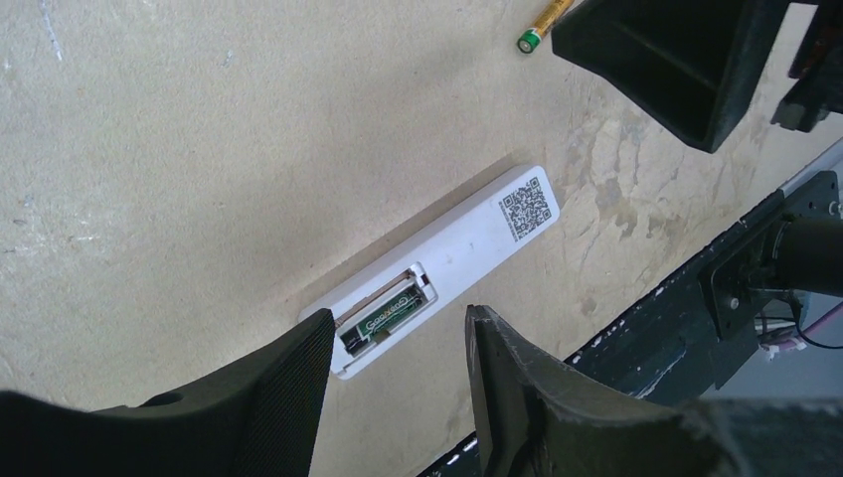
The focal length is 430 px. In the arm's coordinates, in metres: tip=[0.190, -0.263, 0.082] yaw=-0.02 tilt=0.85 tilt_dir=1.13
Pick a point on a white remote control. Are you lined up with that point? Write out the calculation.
White remote control: pixel (457, 247)
Spot straight below the gripper: (360, 285)
Error right in the picture ≈ 0.050 m
Error up in the picture ≈ 0.016 m
Picture right, in the arm's axes = (cos(yaw), sin(yaw)) = (cos(-0.02), sin(-0.02)) = (1.000, -0.020)
Picture up, in the arm's axes = (-sin(yaw), cos(yaw)) = (0.020, 1.000)
Move = error right × picture right + error up × picture up = 0.050 × (1.000, -0.020) + 0.016 × (0.020, 1.000) = (0.050, 0.015) m
Target = tip + move = (0.190, -0.263) + (0.050, 0.015) = (0.240, -0.248) m
Length of the move = √(0.050² + 0.015²) = 0.052 m
Lined up (within 0.02 m)? 0.052 ≥ 0.02, so no
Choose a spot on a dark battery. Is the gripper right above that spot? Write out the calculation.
Dark battery: pixel (384, 318)
Spot straight below the gripper: (360, 285)
Error right in the picture ≈ 0.012 m
Error up in the picture ≈ -0.018 m
Picture right, in the arm's axes = (cos(yaw), sin(yaw)) = (cos(-0.02), sin(-0.02)) = (1.000, -0.020)
Picture up, in the arm's axes = (-sin(yaw), cos(yaw)) = (0.020, 1.000)
Move = error right × picture right + error up × picture up = 0.012 × (1.000, -0.020) + (-0.018) × (0.020, 1.000) = (0.012, -0.018) m
Target = tip + move = (0.190, -0.263) + (0.012, -0.018) = (0.202, -0.281) m
Length of the move = √(0.012² + (-0.018)²) = 0.022 m
Lined up (within 0.02 m)? 0.022 ≥ 0.02, so no
